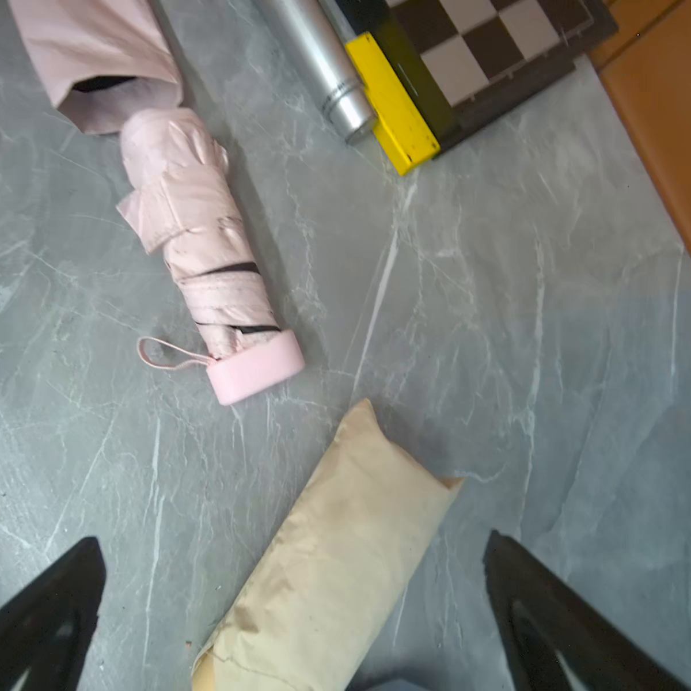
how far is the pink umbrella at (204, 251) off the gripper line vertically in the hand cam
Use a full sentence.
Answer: Seen from the wrist camera, the pink umbrella at (204, 251) sits off the gripper axis vertically, at 1.4 inches up.
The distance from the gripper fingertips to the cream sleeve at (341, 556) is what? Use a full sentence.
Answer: Measured from the fingertips, the cream sleeve at (341, 556) is 4.9 inches away.
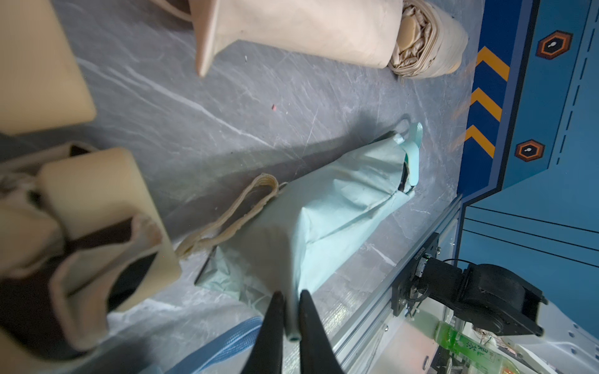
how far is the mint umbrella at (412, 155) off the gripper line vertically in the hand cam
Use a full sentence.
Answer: Seen from the wrist camera, the mint umbrella at (412, 155) sits off the gripper axis vertically, at 0.8 inches up.
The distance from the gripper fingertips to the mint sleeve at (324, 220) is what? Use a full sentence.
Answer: Measured from the fingertips, the mint sleeve at (324, 220) is 1.8 inches away.
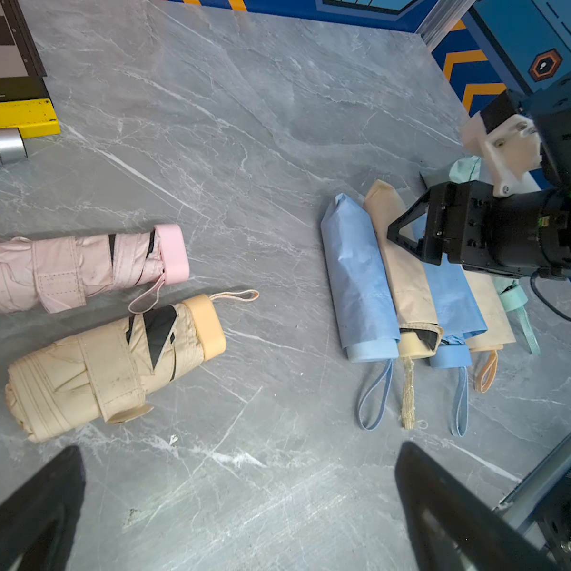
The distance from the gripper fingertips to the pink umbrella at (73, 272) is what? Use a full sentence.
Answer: Measured from the fingertips, the pink umbrella at (73, 272) is 8.2 inches away.
